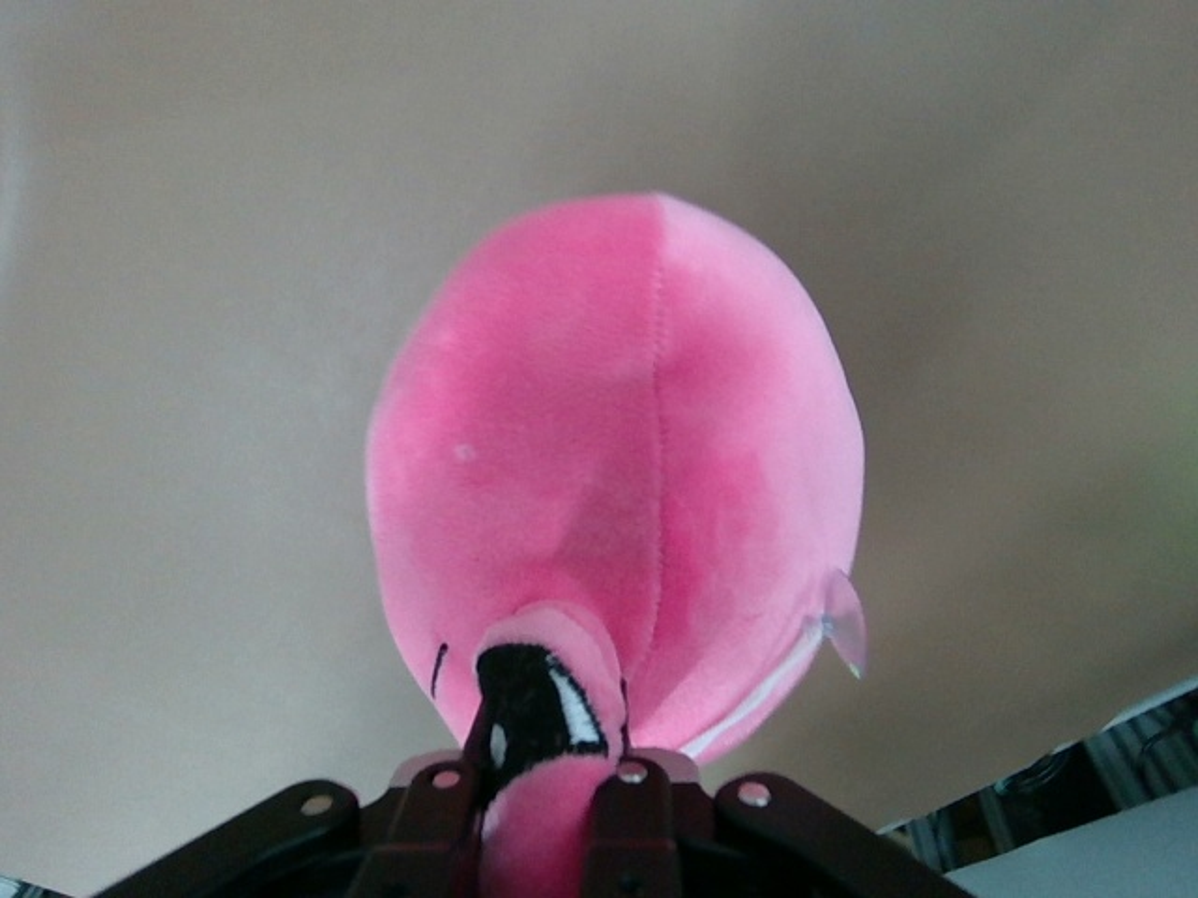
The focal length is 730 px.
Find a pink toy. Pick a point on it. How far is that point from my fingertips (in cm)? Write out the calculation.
Where the fingertips would meet: pixel (555, 715), depth ≈ 16.4 cm
Pink toy: pixel (613, 453), depth ≈ 18.2 cm
Ahead = object depth - fingertip depth = 18.2 - 16.4 = 1.8 cm
Right of the fingertips ≈ 1.3 cm
Down from the fingertips ≈ -5.9 cm
Straight-line distance = √(ahead² + right² + down²) = √(1.8² + 1.3² + (-5.9)²) = 6.3 cm
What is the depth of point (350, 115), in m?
0.464
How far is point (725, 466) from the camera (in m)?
0.184
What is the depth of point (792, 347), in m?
0.198
